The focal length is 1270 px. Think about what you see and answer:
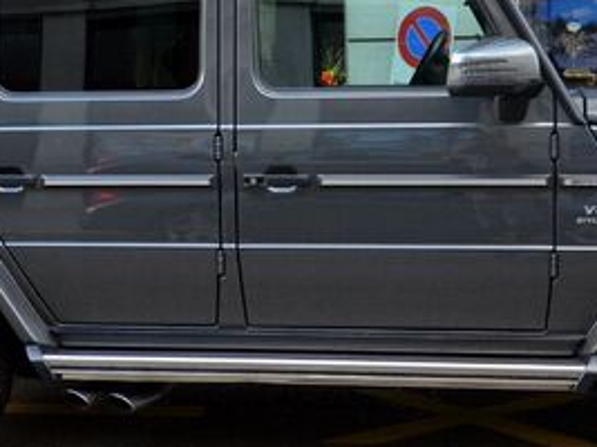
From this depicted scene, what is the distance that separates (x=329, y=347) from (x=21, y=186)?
50.2 inches

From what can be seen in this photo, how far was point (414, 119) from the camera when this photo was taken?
4454 millimetres

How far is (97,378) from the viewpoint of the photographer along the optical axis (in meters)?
4.72

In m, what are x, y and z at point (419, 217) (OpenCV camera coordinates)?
(0.42, -0.02, 4.47)

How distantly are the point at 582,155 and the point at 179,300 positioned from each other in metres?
1.53

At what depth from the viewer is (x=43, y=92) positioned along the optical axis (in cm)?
468

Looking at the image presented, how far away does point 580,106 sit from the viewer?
4459mm

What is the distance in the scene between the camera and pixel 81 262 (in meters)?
4.68

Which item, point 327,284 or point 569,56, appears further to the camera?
point 569,56

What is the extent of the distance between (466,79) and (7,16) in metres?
1.73

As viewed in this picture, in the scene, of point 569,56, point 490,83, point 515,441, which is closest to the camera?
point 490,83

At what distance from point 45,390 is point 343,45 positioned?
262cm

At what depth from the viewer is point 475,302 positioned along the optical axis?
14.8 feet

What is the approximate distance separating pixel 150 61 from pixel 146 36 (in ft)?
0.30

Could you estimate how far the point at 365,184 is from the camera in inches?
176

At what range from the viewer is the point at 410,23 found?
178 inches

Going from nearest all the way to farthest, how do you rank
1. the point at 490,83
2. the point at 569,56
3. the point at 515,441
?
1. the point at 490,83
2. the point at 515,441
3. the point at 569,56

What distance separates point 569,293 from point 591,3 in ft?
23.7

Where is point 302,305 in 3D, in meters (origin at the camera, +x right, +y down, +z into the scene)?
(0.02, 0.29, 4.60)

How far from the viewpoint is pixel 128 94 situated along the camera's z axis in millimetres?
4624

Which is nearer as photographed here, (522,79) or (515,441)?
(522,79)

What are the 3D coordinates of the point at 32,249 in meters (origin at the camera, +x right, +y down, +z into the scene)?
(-0.98, 0.09, 4.69)

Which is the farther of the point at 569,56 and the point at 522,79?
the point at 569,56
